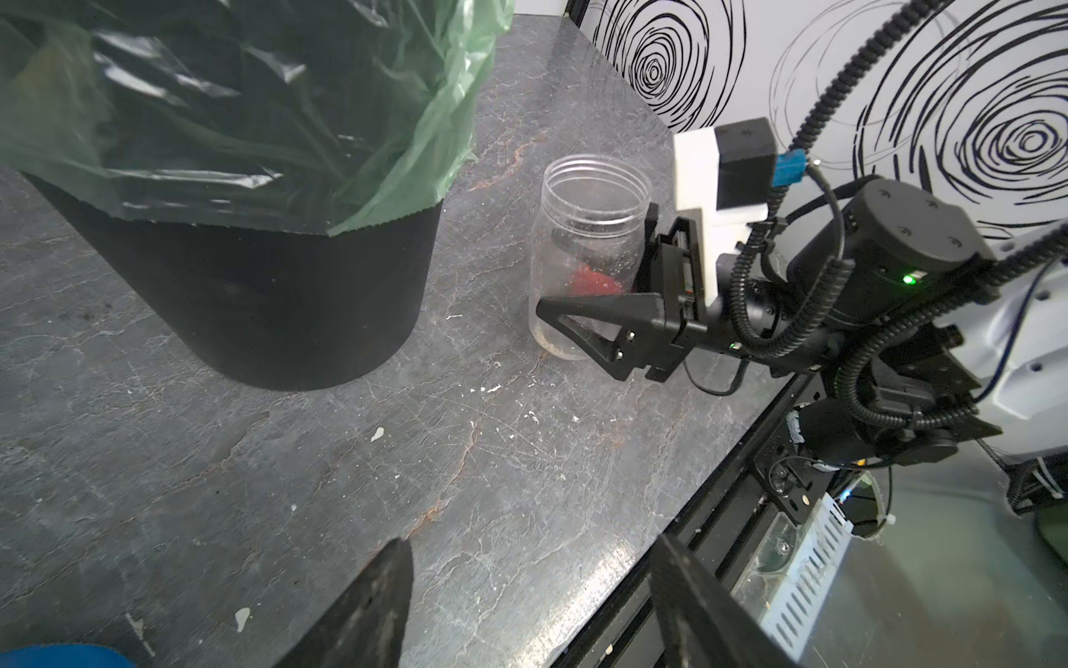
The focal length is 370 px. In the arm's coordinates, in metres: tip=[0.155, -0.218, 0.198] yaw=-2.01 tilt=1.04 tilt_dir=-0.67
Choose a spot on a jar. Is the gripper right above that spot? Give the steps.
Jar: pixel (587, 237)
Going straight down, the gripper lands at: (428, 562)
Offset right in the image ≈ 0.055 m
Offset up in the image ≈ 0.161 m
Image right, in the arm's axes = (cos(yaw), sin(yaw)) = (cos(-2.01), sin(-2.01)) = (-0.425, -0.905)
Image up, in the arm's axes = (-sin(yaw), cos(yaw)) = (0.905, -0.425)
Move = offset right × image right + offset up × image up = 0.055 × (-0.425, -0.905) + 0.161 × (0.905, -0.425) = (0.122, -0.118) m
Goal = tip + move = (0.155, -0.218) + (0.122, -0.118) = (0.277, -0.336) m
Length of the move = √(0.122² + (-0.118)²) = 0.170 m
Lined up (within 0.02 m)? 0.170 ≥ 0.02, so no
